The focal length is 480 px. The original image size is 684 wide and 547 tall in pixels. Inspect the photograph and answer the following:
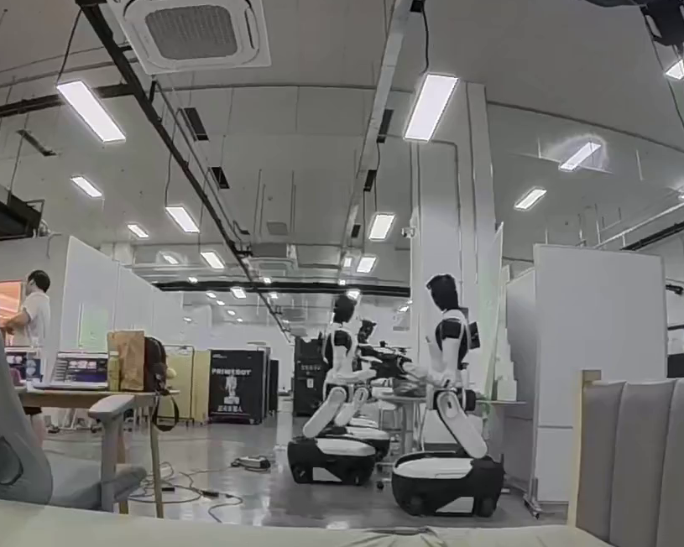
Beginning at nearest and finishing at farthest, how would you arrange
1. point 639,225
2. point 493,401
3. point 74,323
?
point 493,401
point 74,323
point 639,225

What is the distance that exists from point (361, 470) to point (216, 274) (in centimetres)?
607.7

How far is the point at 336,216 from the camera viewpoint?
9.195 metres

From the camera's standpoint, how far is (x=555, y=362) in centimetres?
291.7

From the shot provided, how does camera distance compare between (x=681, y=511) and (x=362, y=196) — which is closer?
(x=681, y=511)

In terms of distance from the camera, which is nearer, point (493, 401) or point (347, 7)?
point (493, 401)

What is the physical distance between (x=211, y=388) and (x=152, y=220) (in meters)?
3.530

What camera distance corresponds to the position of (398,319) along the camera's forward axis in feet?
27.379

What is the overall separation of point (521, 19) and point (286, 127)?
409.3cm

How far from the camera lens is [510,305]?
381.0 centimetres

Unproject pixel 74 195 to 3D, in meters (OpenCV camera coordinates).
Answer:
(-5.315, -1.825, 8.748)

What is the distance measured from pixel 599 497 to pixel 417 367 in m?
1.978

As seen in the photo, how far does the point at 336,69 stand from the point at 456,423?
5.217 meters

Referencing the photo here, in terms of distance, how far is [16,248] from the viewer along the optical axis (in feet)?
21.841

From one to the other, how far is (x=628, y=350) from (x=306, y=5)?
4877 millimetres

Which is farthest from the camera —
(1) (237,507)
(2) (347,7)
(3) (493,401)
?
(2) (347,7)

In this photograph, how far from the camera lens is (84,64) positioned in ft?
17.385

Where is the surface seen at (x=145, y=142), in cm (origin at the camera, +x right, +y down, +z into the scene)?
(-327.8, -239.2, 771.0)

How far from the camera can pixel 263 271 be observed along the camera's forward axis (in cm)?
894.1

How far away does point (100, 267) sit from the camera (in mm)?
7636

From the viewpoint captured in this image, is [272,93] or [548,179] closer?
[272,93]

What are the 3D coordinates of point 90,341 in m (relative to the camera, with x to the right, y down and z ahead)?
(-4.096, 0.940, 7.044)

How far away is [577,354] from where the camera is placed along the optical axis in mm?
2910
